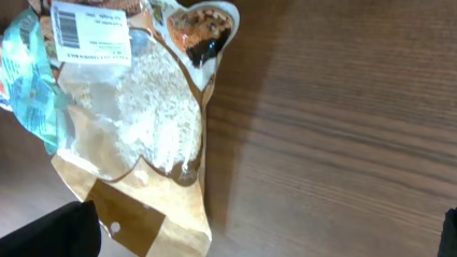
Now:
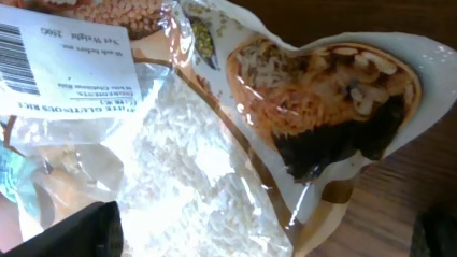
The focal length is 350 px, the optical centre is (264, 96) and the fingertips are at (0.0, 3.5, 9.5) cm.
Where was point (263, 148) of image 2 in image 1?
[182, 56]
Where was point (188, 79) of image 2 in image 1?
[152, 33]
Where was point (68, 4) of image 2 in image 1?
[99, 2]
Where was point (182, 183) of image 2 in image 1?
[150, 90]
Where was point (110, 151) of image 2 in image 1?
[112, 85]
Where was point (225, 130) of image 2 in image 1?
[168, 54]
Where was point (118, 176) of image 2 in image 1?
[115, 103]
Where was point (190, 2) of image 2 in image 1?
out of view
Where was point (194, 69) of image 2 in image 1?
[154, 28]
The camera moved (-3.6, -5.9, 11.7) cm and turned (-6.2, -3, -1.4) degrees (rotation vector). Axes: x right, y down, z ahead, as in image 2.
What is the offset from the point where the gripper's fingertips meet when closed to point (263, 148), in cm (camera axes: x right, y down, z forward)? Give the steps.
Match in image 1: (182, 56)
Lens distortion: small
With the camera's turn undone = (182, 56) rotated by (6.2, 3, 1.4) degrees = (201, 16)
Disparity in y = 16 - 148 = -132 px
Pixels from centre = 16 - 96 = -80 px
Depth = (focal length × move down - pixels from centre × move ahead) / disparity = (350 × (-5.9) - (-80) × 11.7) / (-132) = (-2065 - (-936)) / (-132) = -1129 / (-132) = 8.6 cm
Right of the camera = (x - centre x) × depth / focal length = (263 - 264) × 8.6 / 350 = 0.0 cm
Down from the camera = (y - centre y) × depth / focal length = (148 - 96) × 8.6 / 350 = 1.3 cm
From the fingertips = (right, down, depth) - fingertips = (0.0, 1.3, 8.6) - (0.0, 3.5, 9.5) = (0.0, -2.2, -0.9) cm
Would the fingertips close on that exact spot? no
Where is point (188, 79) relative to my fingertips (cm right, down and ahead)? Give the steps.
Match in image 1: (152, 33)
Lens distortion: small
With the camera's turn undone = (152, 33) rotated by (6.2, 3, 1.4) degrees = (171, -8)
Disparity in y = -8 - 79 = -87 px
Pixels from centre = -8 - 96 = -104 px
Depth = (focal length × move down - pixels from centre × move ahead) / disparity = (350 × (-5.9) - (-104) × 11.7) / (-87) = (-2065 - (-1216.8)) / (-87) = -848.2 / (-87) = 9.7 cm
Right of the camera = (x - centre x) × depth / focal length = (188 - 264) × 9.7 / 350 = -2.1 cm
Down from the camera = (y - centre y) × depth / focal length = (79 - 96) × 9.7 / 350 = -0.5 cm
From the fingertips = (right, down, depth) - fingertips = (-2.1, -0.5, 9.7) - (0.0, 3.5, 9.5) = (-2.1, -4.0, 0.2) cm
Would the fingertips close on that exact spot? no
